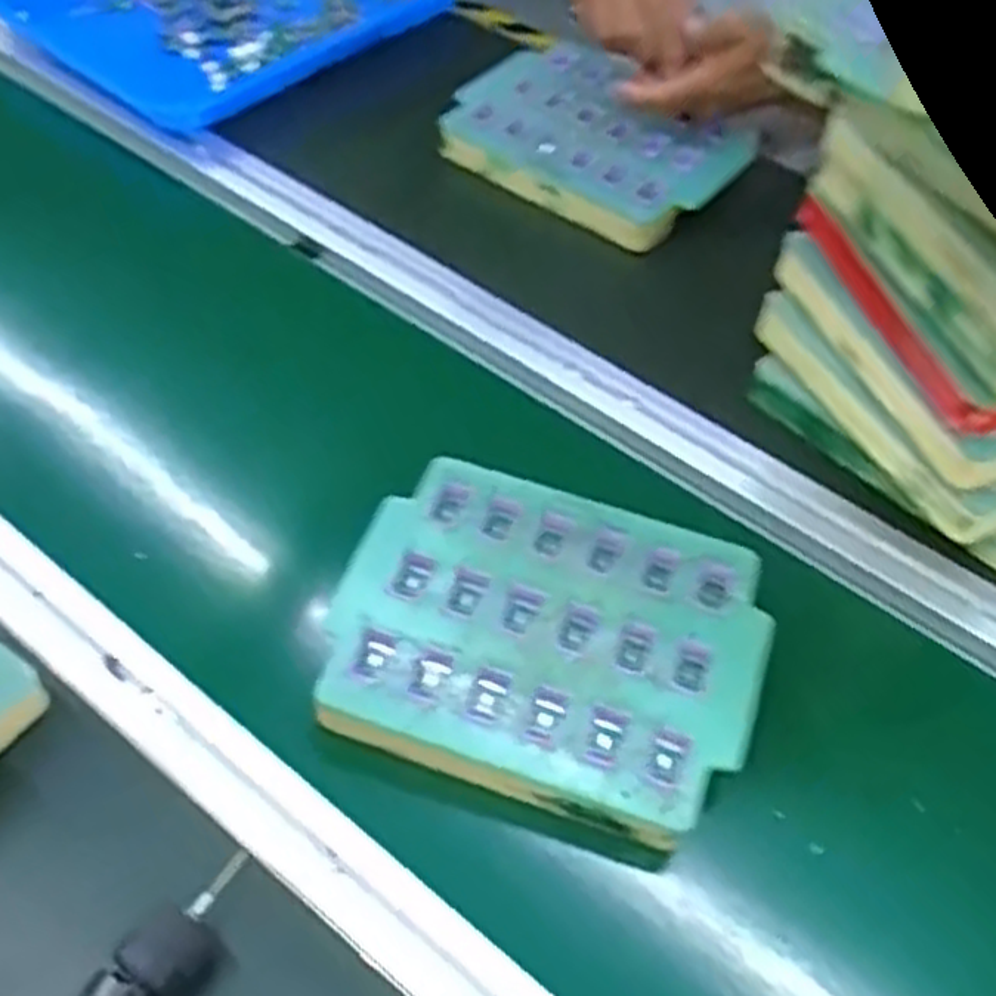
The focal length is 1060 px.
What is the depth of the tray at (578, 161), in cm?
86.8
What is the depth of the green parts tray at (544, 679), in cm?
58.5
